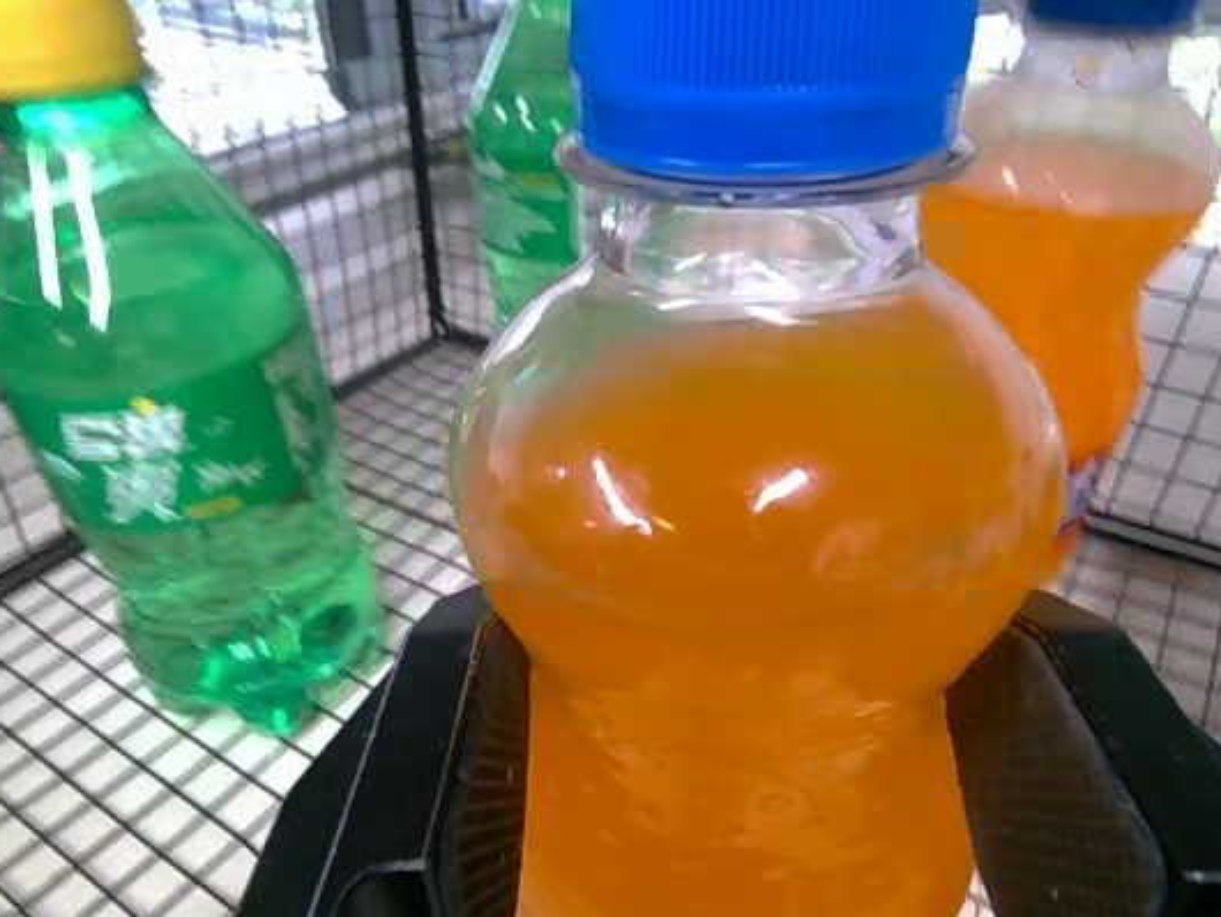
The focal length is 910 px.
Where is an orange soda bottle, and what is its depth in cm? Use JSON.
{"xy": [759, 466], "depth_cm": 6.8}
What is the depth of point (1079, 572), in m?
0.294
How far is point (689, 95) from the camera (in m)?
0.062
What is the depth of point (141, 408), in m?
0.179
